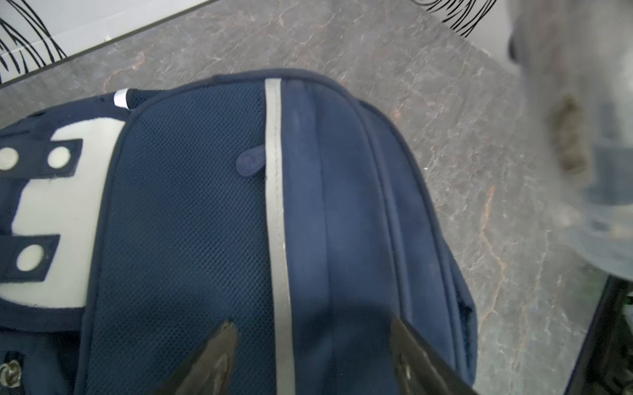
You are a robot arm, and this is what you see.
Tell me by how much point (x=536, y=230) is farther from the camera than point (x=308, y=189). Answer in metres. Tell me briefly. Roughly 0.177 metres farther from the camera.
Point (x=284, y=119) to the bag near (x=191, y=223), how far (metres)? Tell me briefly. About 0.077 metres apart.
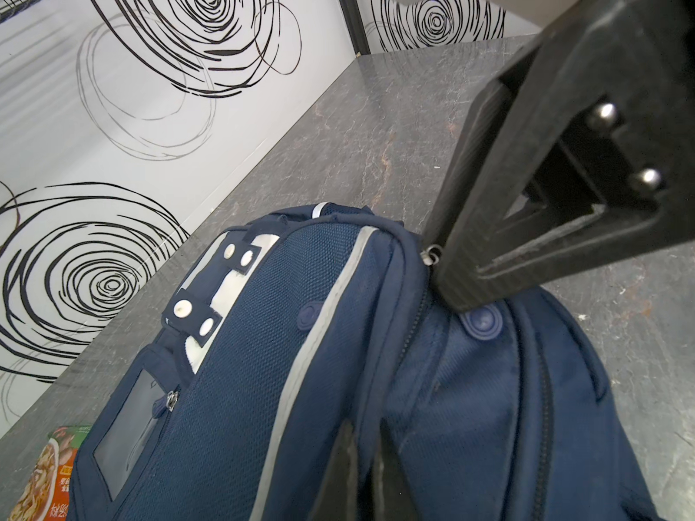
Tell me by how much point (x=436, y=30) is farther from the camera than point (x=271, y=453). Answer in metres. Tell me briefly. Roughly 0.559 metres farther from the camera.
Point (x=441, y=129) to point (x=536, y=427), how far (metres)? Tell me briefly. About 0.451 metres apart.
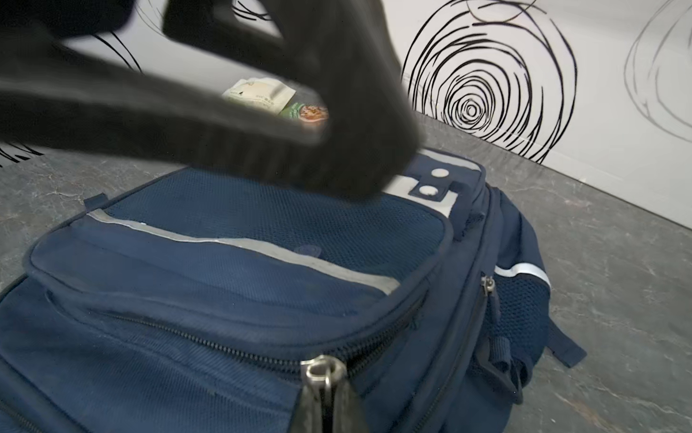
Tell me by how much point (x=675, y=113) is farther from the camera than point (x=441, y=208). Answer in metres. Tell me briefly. Roughly 0.203 metres farther from the camera.
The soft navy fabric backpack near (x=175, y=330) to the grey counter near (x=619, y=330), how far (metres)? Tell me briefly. About 0.390 metres apart.
